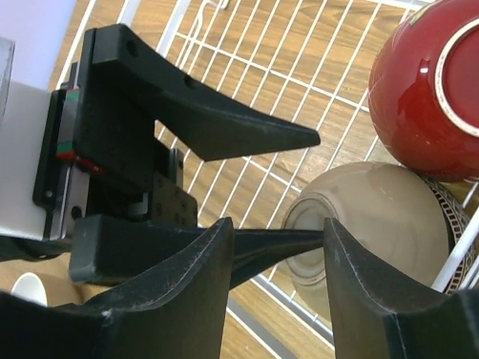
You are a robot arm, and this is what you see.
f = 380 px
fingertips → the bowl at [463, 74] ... 12cm.
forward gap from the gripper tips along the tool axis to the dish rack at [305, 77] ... 25cm.
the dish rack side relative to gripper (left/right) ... Right.
